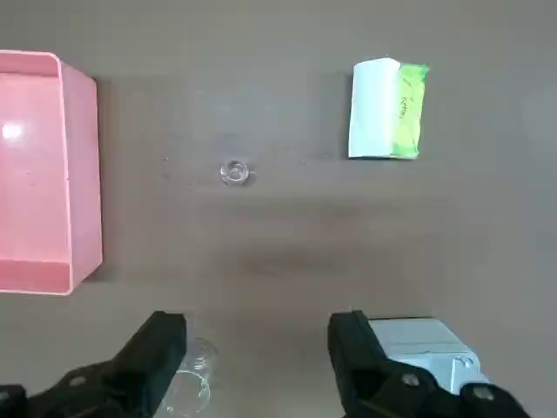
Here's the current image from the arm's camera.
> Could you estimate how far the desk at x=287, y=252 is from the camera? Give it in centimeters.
56.7 centimeters.
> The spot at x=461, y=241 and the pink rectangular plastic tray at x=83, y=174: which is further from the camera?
The spot at x=461, y=241.
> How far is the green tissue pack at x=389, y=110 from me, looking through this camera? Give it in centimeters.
45.6 centimeters.
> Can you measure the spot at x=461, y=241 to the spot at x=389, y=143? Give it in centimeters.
23.4 centimeters.
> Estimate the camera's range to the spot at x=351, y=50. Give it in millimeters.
511 millimeters.
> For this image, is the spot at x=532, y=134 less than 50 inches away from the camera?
Yes.
